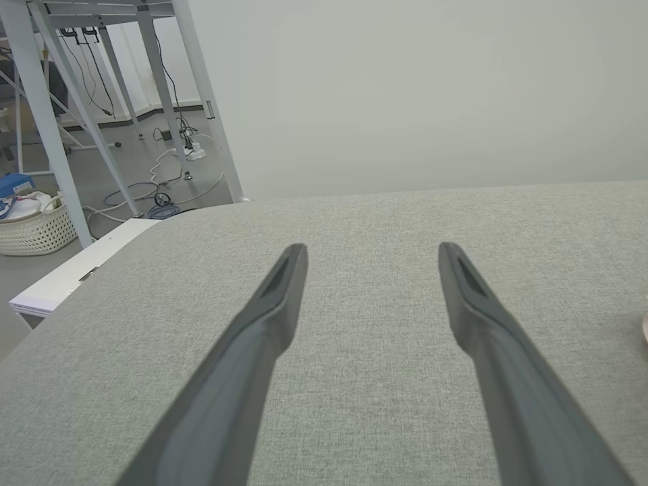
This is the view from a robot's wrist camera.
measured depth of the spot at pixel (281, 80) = 61.6 centimeters
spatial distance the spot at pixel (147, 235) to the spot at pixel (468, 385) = 43.8 centimeters
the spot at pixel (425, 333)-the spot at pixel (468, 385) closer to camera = The spot at pixel (468, 385)
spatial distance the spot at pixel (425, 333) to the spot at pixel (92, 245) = 90.4 centimeters
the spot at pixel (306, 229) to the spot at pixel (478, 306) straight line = 31.7 centimeters
